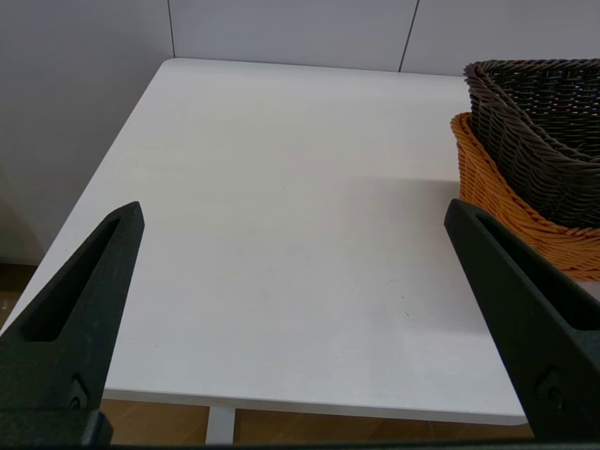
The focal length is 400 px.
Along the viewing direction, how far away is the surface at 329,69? around 28.8 inches
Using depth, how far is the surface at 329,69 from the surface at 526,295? around 28.0 inches
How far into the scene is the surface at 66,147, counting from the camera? around 32.4 inches
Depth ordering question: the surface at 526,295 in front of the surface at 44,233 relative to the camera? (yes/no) yes
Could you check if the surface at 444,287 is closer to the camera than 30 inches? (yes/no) yes
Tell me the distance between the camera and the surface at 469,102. around 27.2 inches
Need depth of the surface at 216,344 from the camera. around 12.0 inches
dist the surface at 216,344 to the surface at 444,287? around 8.3 inches
